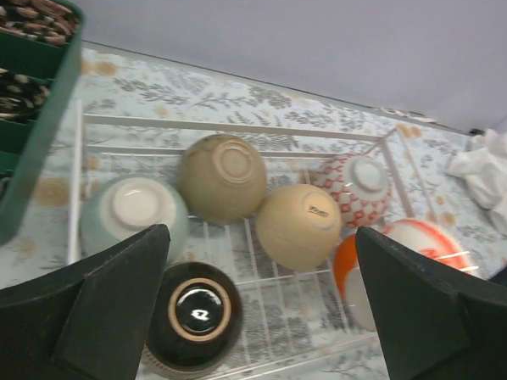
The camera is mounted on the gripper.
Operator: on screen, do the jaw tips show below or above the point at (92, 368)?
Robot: The jaw tips appear above the point at (92, 368) in the 2D image.
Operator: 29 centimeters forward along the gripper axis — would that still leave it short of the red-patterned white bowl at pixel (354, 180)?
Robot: no
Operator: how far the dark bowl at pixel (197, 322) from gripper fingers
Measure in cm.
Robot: About 16.9 centimeters.
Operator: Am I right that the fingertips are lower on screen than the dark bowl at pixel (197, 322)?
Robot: No.
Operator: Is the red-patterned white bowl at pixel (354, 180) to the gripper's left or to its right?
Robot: Going by the photo, right.
